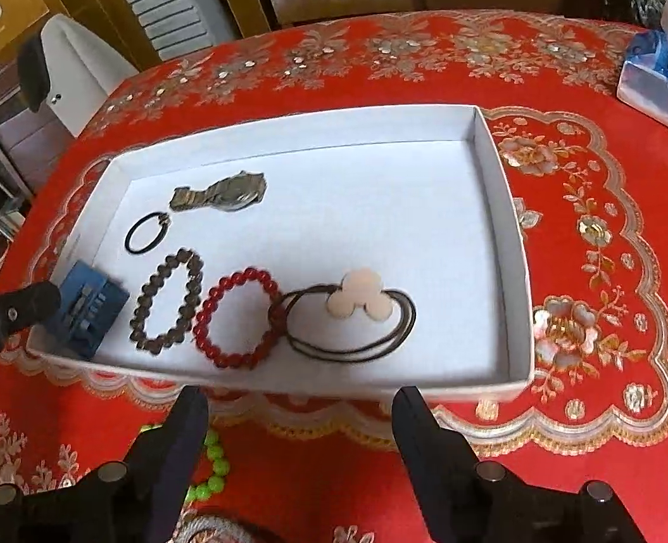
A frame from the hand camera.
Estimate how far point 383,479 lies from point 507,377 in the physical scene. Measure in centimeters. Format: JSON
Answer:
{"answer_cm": 8.3}
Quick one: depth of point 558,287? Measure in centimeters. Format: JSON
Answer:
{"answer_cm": 21.1}
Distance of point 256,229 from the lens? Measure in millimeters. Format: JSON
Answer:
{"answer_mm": 277}
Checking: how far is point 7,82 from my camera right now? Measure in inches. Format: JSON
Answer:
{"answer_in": 24.3}
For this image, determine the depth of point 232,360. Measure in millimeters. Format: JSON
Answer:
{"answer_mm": 221}
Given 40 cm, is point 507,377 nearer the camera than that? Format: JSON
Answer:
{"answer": true}
